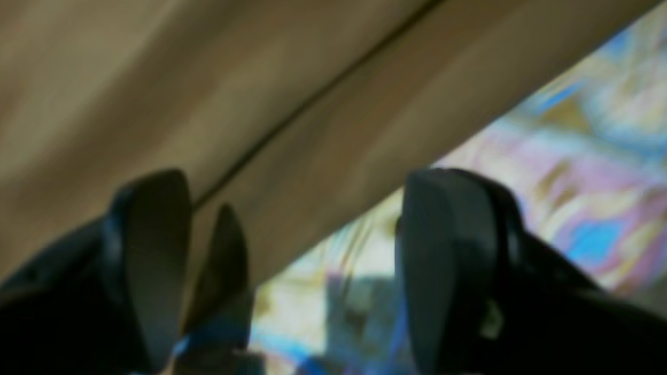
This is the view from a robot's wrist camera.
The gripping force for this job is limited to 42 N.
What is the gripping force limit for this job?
The gripping force limit is 42 N.
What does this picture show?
A blurry close-up shows two dark gripper fingers over a brown, cloth-like item lying on a colourful patterned surface.
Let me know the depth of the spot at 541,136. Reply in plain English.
I'd say 0.176 meters.
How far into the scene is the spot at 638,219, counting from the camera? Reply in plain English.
Close to 0.174 meters.
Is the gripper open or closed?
Open
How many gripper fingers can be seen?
Two
